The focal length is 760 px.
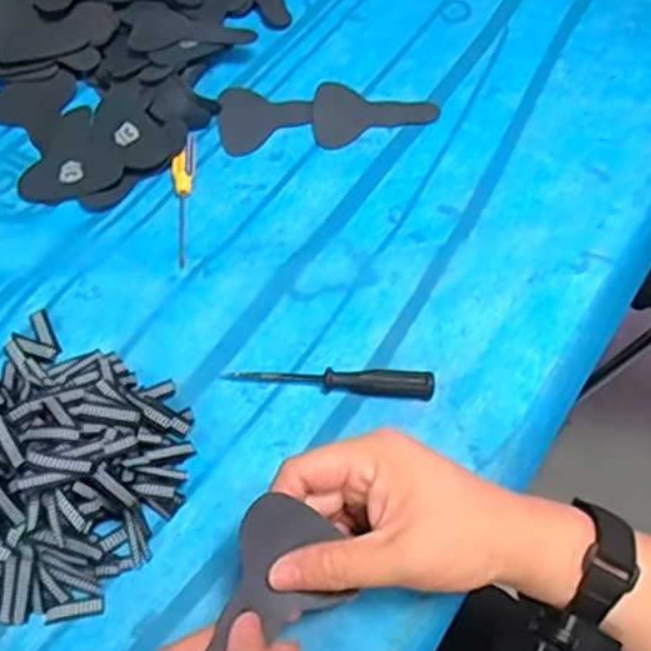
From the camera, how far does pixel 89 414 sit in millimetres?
450

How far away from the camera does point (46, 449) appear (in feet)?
1.403

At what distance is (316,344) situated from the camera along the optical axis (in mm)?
502

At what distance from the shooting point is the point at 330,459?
1.240 feet

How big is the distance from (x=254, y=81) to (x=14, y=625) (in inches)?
17.34

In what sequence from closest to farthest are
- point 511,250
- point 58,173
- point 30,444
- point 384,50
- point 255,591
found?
1. point 255,591
2. point 30,444
3. point 511,250
4. point 58,173
5. point 384,50

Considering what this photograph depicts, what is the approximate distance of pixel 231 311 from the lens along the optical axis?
0.511 meters

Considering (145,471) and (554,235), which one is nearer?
(145,471)

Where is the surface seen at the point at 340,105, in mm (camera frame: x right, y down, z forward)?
(12, -180, 615)

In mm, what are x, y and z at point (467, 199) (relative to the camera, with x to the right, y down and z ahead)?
(106, -94, 559)

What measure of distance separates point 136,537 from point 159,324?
0.142 meters

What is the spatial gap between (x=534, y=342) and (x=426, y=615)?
18.5cm

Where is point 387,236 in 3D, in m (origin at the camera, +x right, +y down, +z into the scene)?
(0.045, -0.064, 0.542)

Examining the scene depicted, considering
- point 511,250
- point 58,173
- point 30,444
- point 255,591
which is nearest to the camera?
point 255,591

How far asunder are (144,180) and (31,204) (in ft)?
0.275

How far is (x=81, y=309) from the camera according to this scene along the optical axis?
1.704ft

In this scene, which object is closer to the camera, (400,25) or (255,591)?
(255,591)

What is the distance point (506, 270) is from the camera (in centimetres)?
52.1

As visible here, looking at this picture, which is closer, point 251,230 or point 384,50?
point 251,230

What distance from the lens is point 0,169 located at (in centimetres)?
59.6

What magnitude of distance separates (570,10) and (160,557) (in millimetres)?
569

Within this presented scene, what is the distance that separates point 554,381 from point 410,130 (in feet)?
0.779

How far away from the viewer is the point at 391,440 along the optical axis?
0.382 m
